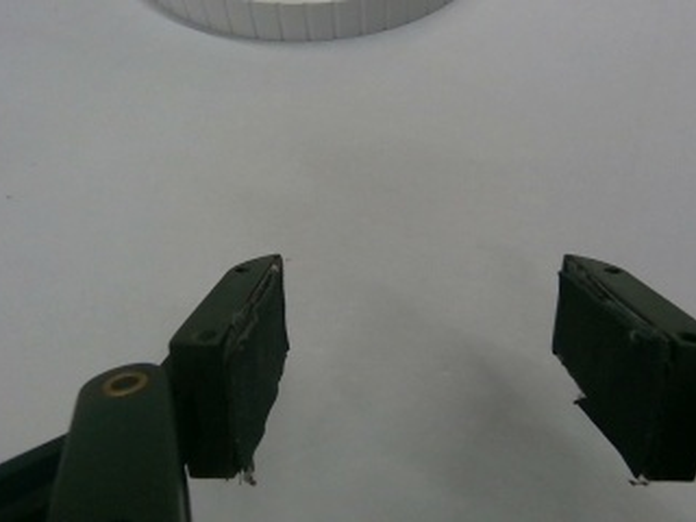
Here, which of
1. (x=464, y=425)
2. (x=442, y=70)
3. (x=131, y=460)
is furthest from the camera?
(x=442, y=70)

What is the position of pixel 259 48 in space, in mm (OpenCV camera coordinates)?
(-33, -81, 183)

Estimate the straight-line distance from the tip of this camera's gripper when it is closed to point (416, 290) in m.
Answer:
0.022

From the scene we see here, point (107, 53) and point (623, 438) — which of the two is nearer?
point (623, 438)

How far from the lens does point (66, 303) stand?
0.135 m

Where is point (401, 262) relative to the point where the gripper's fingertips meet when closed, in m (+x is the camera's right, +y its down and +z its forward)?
(-0.001, -0.008, 0.026)

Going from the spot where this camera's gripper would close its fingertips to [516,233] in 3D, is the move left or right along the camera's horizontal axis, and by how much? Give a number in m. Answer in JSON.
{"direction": "right", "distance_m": 0.035}

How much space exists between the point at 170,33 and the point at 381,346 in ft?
0.493

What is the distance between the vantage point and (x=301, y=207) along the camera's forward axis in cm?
14.8

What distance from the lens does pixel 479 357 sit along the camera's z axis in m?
0.123

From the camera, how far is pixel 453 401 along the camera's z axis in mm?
118

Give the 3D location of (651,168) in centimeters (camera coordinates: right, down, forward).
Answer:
(10.2, -3.1, 15.1)

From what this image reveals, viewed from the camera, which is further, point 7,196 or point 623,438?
point 7,196

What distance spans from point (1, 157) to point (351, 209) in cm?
11.6

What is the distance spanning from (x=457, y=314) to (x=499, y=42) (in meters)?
0.118

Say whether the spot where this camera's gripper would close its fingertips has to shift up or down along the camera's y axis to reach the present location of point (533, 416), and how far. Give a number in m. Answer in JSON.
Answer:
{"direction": "down", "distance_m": 0.031}

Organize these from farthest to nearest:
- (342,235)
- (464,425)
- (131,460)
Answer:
1. (342,235)
2. (464,425)
3. (131,460)

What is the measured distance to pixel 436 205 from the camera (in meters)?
0.147

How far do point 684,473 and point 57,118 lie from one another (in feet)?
0.650

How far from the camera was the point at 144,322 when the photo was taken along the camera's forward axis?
13.2 cm

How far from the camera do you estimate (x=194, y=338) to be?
6.8cm

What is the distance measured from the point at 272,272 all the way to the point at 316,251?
2.00 inches

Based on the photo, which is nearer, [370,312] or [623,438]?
[623,438]

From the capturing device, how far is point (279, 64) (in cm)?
17.9

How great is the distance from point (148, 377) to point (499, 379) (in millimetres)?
87

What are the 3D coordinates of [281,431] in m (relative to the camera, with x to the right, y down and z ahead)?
(-0.016, 0.042, 0.117)

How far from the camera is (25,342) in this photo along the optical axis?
13.0cm
